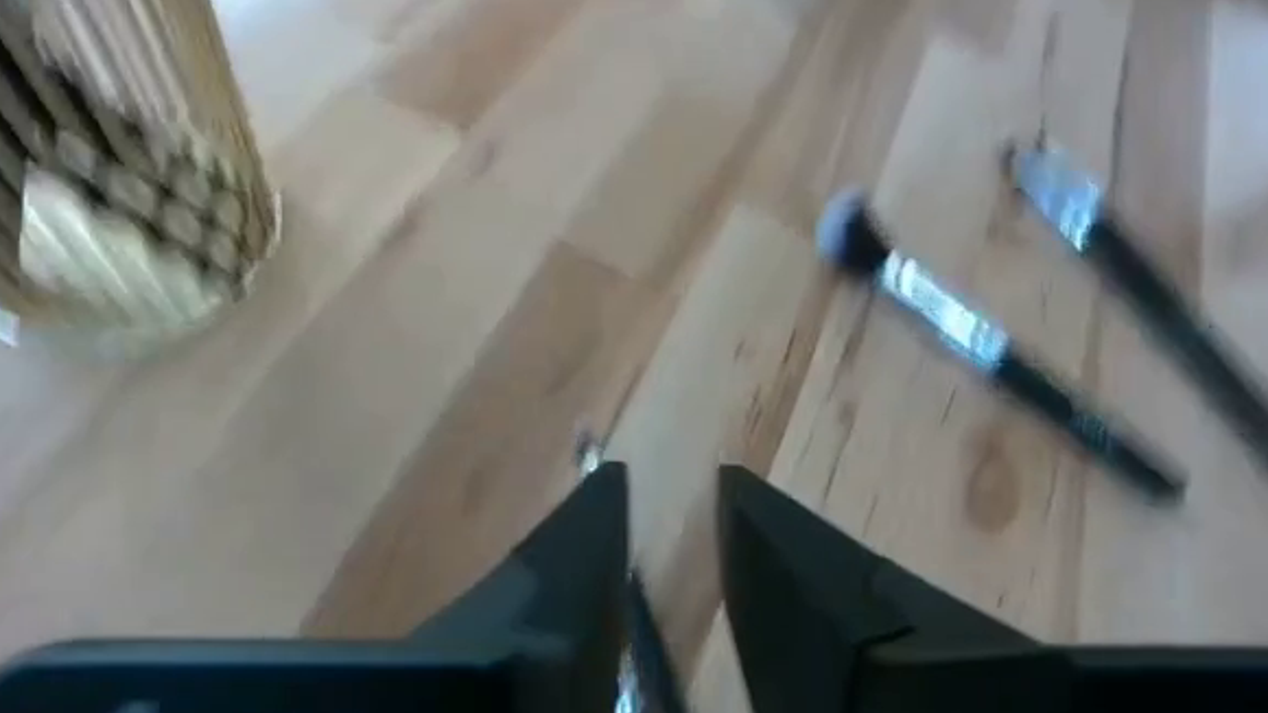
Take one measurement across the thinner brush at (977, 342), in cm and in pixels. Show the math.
Physical span ≈ 13.9 cm
Endpoints: (827, 210), (1155, 499)
Span in the image = √((1155 - 827)² + (499 - 210)²) = 437 px
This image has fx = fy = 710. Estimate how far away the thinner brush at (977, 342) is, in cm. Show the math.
Distance = focal length × physical span / span in the image = 710 × 13.9 / 437 = 22.6 cm
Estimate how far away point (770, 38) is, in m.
0.28
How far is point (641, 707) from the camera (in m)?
0.16
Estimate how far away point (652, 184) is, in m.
0.24
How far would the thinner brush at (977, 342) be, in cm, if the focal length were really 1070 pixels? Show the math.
Distance = focal length × physical span / span in the image = 1070 × 13.9 / 437 = 34.0 cm
